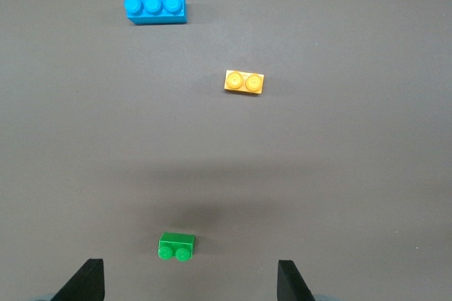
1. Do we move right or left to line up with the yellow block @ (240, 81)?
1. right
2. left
1
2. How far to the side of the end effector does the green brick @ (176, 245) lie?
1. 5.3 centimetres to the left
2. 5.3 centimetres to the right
1
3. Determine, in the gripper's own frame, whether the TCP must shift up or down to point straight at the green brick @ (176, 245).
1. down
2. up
1
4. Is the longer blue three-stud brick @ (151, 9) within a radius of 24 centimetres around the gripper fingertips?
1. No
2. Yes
1
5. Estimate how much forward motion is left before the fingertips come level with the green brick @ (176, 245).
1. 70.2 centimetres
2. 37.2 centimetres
2
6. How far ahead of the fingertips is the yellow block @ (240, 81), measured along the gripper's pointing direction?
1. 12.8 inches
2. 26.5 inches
1
